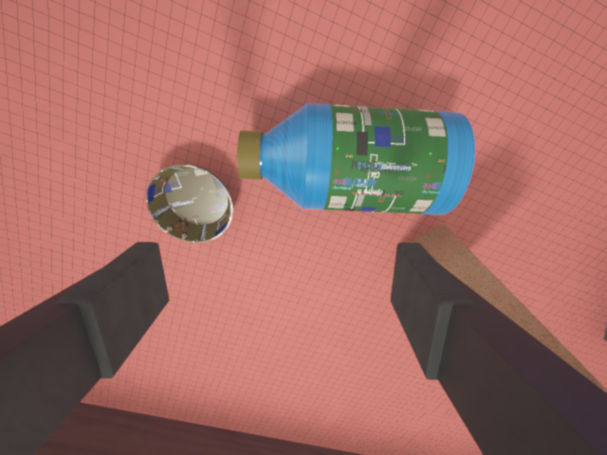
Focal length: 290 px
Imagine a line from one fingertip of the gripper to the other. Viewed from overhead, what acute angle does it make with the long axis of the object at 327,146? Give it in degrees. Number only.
3
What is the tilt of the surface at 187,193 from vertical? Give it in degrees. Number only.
90
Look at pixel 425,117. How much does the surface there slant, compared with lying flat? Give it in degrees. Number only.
70
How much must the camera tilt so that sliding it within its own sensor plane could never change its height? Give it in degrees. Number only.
28
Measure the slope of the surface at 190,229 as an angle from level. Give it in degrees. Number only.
69
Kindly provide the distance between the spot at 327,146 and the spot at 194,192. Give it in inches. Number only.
5
